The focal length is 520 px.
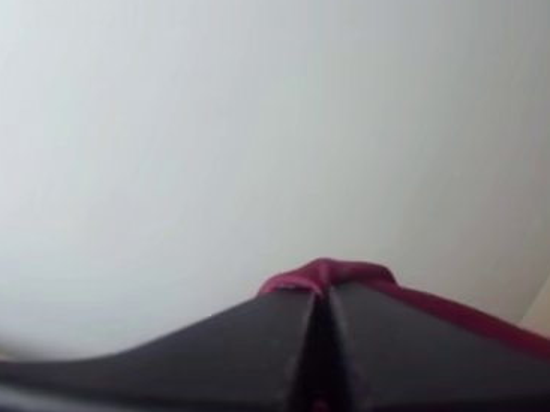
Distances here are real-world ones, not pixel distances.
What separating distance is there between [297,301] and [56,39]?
0.669 metres

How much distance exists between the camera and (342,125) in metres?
0.823

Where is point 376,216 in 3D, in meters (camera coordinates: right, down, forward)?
(0.182, 0.020, 0.916)

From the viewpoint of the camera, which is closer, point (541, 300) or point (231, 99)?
point (231, 99)

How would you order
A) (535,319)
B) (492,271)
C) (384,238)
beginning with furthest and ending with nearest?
(535,319) → (492,271) → (384,238)

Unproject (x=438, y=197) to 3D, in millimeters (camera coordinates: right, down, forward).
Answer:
(310, -14, 952)

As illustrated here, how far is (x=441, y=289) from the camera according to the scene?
3.465 feet

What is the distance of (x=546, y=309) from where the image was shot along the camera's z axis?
1253mm

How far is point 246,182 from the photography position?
0.808m

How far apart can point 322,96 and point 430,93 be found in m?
0.207

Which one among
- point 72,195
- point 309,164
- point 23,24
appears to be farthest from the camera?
point 309,164

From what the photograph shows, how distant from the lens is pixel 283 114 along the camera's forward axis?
783 mm

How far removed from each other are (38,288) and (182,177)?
29.7 cm

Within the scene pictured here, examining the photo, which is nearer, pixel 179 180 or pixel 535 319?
pixel 179 180

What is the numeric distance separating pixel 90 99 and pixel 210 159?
0.201 metres

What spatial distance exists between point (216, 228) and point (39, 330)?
0.349 meters

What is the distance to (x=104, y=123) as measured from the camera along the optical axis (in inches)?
27.50

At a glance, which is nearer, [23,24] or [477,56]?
[23,24]

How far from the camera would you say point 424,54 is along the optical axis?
0.822m

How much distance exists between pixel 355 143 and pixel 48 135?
0.484 meters

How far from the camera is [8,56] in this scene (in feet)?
2.021

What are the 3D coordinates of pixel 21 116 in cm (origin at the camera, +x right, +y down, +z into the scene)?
(-35.6, -11.7, 65.4)

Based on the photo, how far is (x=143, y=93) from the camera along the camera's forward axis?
0.700m
